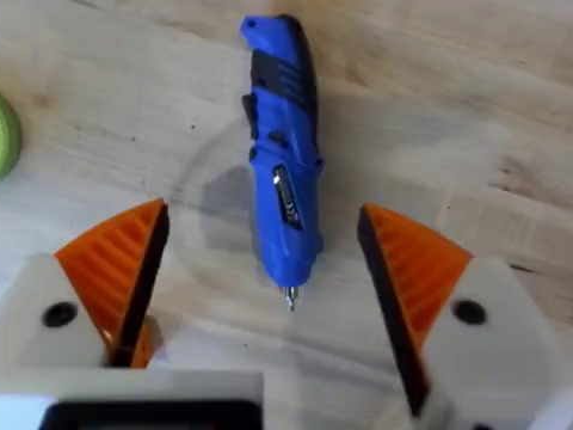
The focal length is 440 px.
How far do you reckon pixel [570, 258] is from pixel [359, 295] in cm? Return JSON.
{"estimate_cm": 17.5}
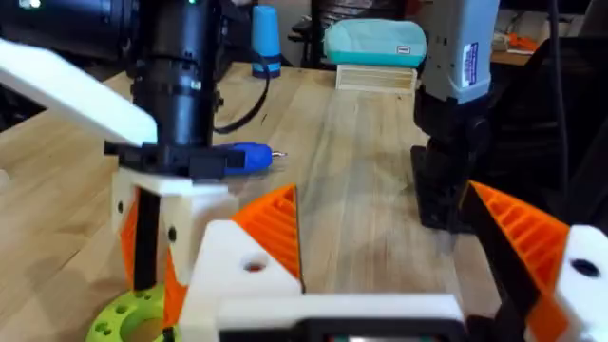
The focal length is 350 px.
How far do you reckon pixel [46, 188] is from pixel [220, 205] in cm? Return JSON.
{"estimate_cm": 39.0}
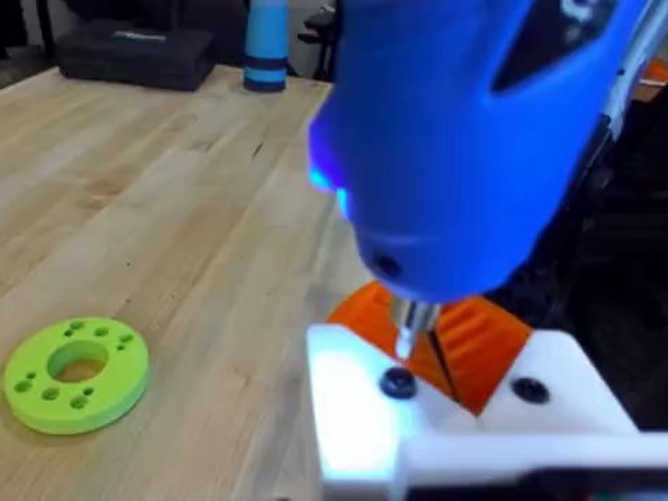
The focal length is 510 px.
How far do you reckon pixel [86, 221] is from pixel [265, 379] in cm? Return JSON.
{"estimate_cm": 25.9}
